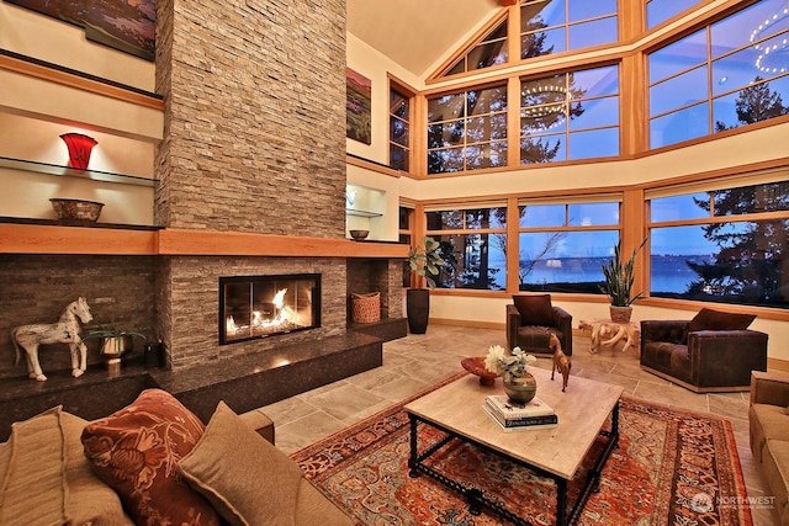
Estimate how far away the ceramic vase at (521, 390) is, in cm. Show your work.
Opposite edges: (503, 388), (537, 388)
True size ≈ 19.9 cm
Apparent size = 537 - 503 = 34 px
Focal length ≈ 330 px
Distance = focal length * true size / apparent size = 330 * 19.9 / 34 = 193.1 cm
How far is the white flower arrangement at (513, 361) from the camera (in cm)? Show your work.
Opposite edges: (485, 356), (535, 361)
True size ≈ 31.4 cm
Apparent size = sqrt((535 - 485)^2 + (361 - 356)^2) = 50 px
Distance = focal length * true size / apparent size = 330 * 31.4 / 50 = 207.2 cm
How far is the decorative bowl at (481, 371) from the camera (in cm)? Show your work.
Opposite edges: (463, 358), (493, 385)
True size ≈ 30.3 cm
Apparent size = sqrt((493 - 463)^2 + (385 - 358)^2) = 40 px
Distance = focal length * true size / apparent size = 330 * 30.3 / 40 = 250.0 cm
